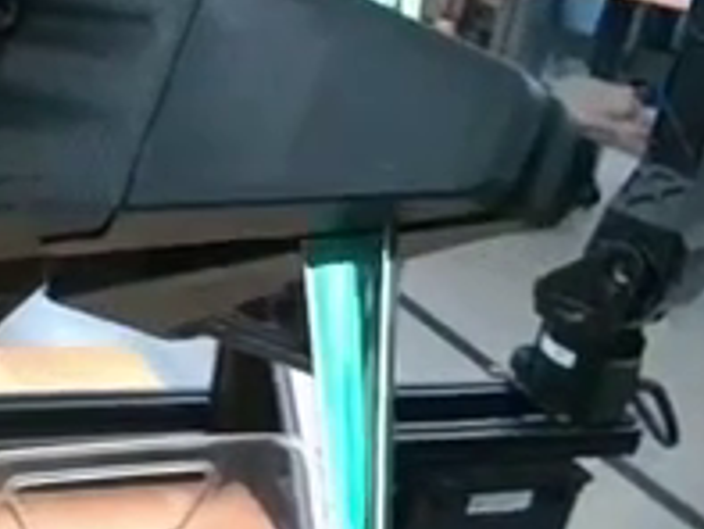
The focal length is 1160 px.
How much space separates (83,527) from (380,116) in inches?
18.34

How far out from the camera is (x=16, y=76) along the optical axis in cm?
11.9

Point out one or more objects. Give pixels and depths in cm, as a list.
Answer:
- thin iridescent spoon [344,291]: 10.8 cm

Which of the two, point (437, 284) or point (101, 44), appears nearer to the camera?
point (101, 44)

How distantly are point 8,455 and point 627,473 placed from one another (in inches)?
93.87

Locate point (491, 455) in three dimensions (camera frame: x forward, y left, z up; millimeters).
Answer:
(685, -81, -114)

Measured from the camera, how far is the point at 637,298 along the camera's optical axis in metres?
0.698

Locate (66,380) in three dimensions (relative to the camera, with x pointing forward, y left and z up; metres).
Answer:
(0.656, 0.166, -0.067)

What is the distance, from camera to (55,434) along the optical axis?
597 millimetres

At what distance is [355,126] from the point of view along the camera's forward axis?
0.108 meters

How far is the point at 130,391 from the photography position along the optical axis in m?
0.628

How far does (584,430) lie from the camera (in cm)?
72.5

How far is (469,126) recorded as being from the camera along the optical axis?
0.106m

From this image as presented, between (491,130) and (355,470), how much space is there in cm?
3.2

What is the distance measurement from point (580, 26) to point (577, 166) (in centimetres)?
474.6

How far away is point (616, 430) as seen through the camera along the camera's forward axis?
2.417 ft
